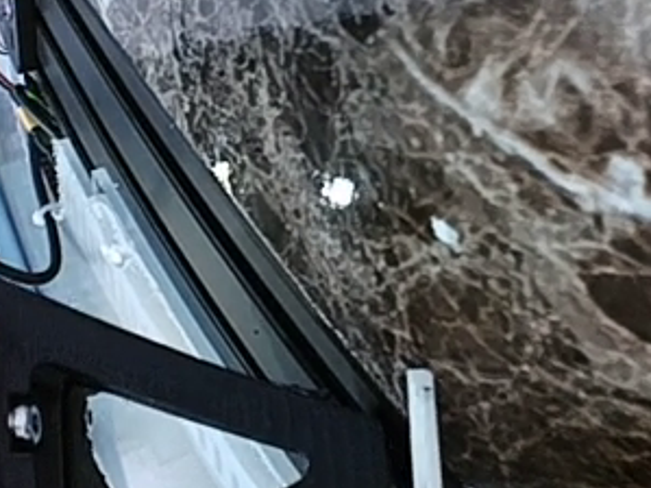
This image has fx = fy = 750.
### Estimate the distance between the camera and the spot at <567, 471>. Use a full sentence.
Seen from the camera, the spot at <567, 471> lies at a depth of 0.093 m.

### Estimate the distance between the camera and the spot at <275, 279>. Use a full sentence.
Seen from the camera, the spot at <275, 279> lies at a depth of 0.154 m.

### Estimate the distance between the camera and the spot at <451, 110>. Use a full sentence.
Seen from the camera, the spot at <451, 110> lies at a depth of 0.090 m.

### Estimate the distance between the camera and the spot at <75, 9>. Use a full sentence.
Seen from the camera, the spot at <75, 9> lies at a depth of 0.238 m.

